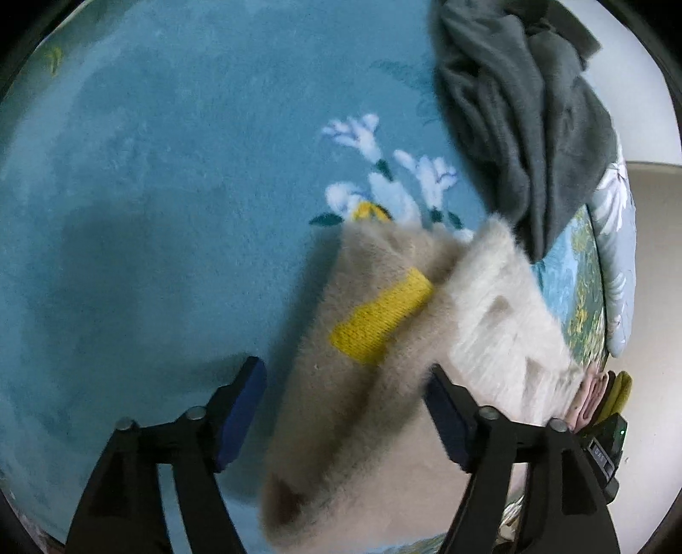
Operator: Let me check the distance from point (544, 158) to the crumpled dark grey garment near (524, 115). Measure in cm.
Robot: 3.8 cm
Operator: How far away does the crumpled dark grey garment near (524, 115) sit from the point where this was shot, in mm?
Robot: 129 mm
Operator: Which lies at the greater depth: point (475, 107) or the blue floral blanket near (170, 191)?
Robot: Point (475, 107)
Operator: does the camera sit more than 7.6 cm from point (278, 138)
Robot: Yes
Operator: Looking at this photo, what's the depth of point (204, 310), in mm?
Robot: 111 mm
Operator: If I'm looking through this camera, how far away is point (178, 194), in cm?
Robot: 9.7 cm
